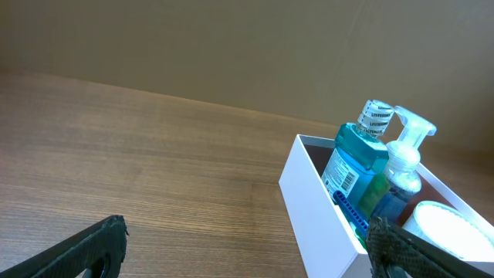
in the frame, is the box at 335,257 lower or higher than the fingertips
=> lower
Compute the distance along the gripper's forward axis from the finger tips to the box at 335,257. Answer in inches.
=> 3.4
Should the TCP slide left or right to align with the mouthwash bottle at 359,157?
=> right
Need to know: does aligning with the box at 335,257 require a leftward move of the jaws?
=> no
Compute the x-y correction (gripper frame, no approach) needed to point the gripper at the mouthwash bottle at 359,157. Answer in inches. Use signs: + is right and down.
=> (5.3, 3.1)
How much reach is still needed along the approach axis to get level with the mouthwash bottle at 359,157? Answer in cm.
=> 19.0
